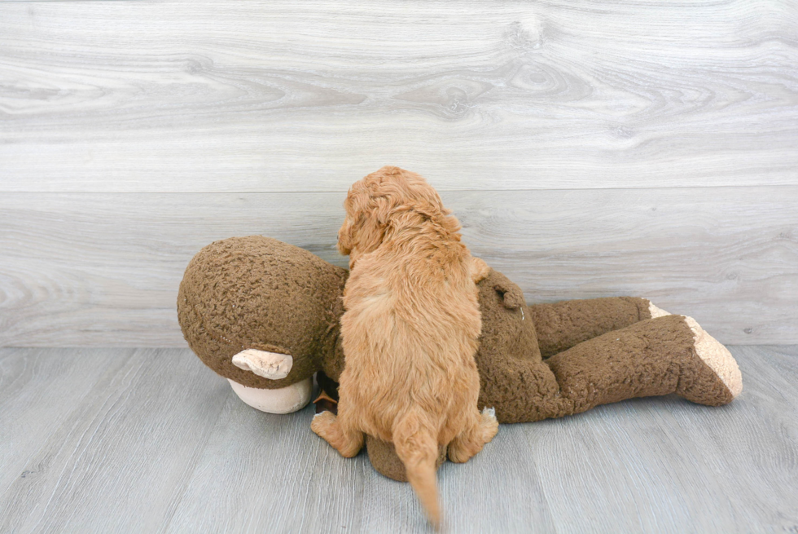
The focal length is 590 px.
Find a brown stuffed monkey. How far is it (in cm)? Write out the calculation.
Pixel: (515, 354)
Opposite edges: (177, 313), (739, 374)
Apparent size = √((739 - 177)² + (374 - 313)²) = 565 px
True size ≈ 59.6 cm
Depth = focal length · true size / apparent size = 590 · 59.6 / 565 = 62.2 cm
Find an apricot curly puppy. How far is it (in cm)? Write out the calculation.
Pixel: (407, 331)
Opposite edges: (395, 167), (436, 527)
Apparent size = √((436 - 395)² + (527 - 167)²) = 362 px
True size ≈ 33.0 cm
Depth = focal length · true size / apparent size = 590 · 33.0 / 362 = 53.8 cm
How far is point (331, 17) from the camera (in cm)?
65.5
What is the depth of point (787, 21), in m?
0.665
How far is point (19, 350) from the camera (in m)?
0.794
